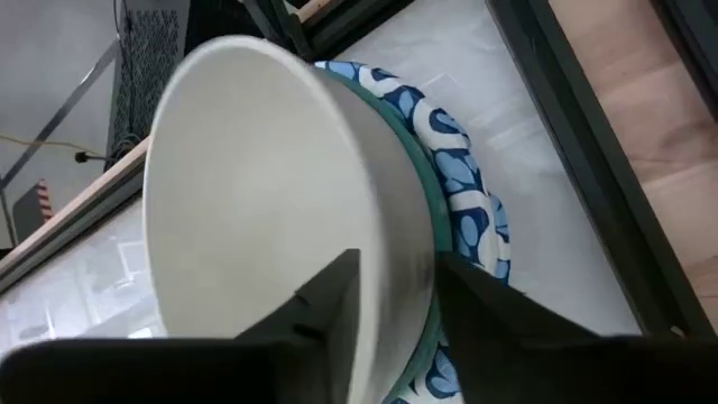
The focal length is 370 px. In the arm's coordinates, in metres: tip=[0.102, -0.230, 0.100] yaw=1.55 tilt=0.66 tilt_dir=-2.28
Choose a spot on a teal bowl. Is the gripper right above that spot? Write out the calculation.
Teal bowl: at (441, 226)
Spot straight below the gripper: (401, 268)
Gap right in the image ≈ 0.000 m
Gap up in the image ≈ 0.012 m
Image right, in the arm's axes = (cos(yaw), sin(yaw)) = (cos(1.55), sin(1.55)) = (0.021, 1.000)
Image up, in the arm's axes = (-sin(yaw), cos(yaw)) = (-1.000, 0.021)
Move = gap right × image right + gap up × image up = 0.000 × (0.021, 1.000) + 0.012 × (-1.000, 0.021) = (-0.012, 0.000) m
Goal = tip + move = (0.102, -0.230) + (-0.012, 0.000) = (0.090, -0.230) m
Length of the move = √((-0.012)² + 0.000²) = 0.012 m
Lined up (within 0.02 m)? 0.012 < 0.02, so yes
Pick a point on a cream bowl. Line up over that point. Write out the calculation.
Cream bowl: at (269, 192)
Spot straight below the gripper: (401, 268)
Gap right in the image ≈ -0.091 m
Gap up in the image ≈ 0.028 m
Image right, in the arm's axes = (cos(yaw), sin(yaw)) = (cos(1.55), sin(1.55)) = (0.021, 1.000)
Image up, in the arm's axes = (-sin(yaw), cos(yaw)) = (-1.000, 0.021)
Move = gap right × image right + gap up × image up = -0.091 × (0.021, 1.000) + 0.028 × (-1.000, 0.021) = (-0.030, -0.090) m
Goal = tip + move = (0.102, -0.230) + (-0.030, -0.090) = (0.072, -0.320) m
Length of the move = √((-0.030)² + (-0.090)²) = 0.095 m
Lined up to begin with (within 0.02 m)? 0.095 ≥ 0.02, so no
